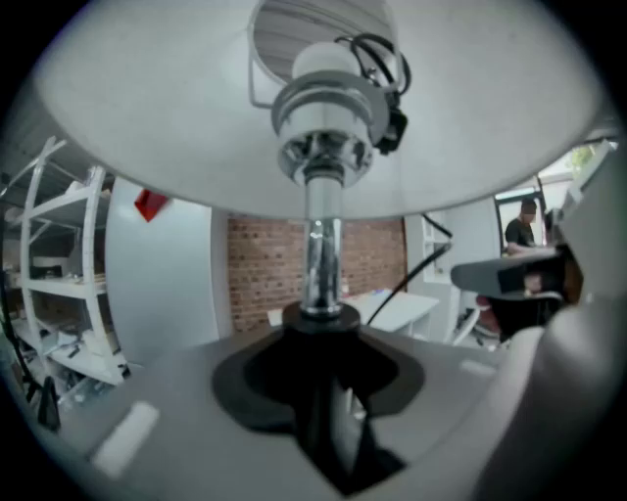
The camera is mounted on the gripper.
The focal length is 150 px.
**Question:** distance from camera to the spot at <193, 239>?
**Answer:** 0.46 m

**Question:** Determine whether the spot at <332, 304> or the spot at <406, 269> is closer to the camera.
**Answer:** the spot at <332, 304>

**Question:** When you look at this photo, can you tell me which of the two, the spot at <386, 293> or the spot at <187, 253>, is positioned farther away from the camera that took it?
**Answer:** the spot at <386, 293>

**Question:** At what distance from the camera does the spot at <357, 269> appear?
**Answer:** 1.50 m

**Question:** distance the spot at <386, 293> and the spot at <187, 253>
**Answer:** 1.50 m

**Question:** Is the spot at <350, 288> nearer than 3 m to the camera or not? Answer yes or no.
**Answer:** yes

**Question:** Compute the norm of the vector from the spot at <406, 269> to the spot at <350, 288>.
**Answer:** 1.01 m

